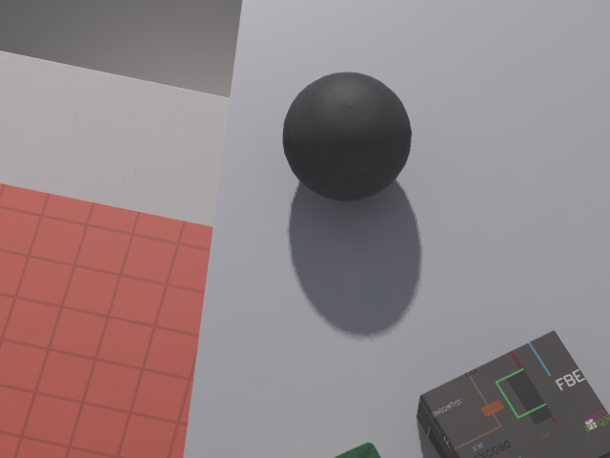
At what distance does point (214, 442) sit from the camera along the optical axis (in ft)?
3.42

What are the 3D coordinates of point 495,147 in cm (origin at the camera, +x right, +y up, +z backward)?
(10.2, 4.4, -112.8)

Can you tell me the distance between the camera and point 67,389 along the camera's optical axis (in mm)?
1371

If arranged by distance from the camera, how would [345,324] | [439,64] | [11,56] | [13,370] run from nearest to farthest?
[345,324] < [439,64] < [13,370] < [11,56]

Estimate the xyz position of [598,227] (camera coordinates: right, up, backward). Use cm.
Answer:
(15.4, 0.1, -110.6)

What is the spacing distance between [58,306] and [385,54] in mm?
352

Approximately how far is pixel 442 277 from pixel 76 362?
37.0 centimetres

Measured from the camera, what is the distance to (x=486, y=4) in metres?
1.17

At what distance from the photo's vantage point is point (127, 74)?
2283 mm

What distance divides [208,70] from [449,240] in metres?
1.21

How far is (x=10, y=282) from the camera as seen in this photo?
4.617ft

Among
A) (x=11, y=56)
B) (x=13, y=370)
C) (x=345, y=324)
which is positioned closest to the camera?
(x=345, y=324)

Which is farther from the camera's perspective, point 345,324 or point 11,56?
point 11,56

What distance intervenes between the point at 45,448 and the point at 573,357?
419mm

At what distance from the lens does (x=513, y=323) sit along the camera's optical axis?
3.538ft

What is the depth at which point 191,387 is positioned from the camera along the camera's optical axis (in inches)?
54.08

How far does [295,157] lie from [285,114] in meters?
0.07

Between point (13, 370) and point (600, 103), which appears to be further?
point (13, 370)

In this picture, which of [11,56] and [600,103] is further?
[11,56]

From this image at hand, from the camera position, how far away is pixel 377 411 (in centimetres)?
105.4

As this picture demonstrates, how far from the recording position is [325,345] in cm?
107.0

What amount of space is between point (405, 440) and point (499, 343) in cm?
7.3

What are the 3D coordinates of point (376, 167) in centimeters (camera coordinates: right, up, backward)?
(3.6, 3.1, -106.6)
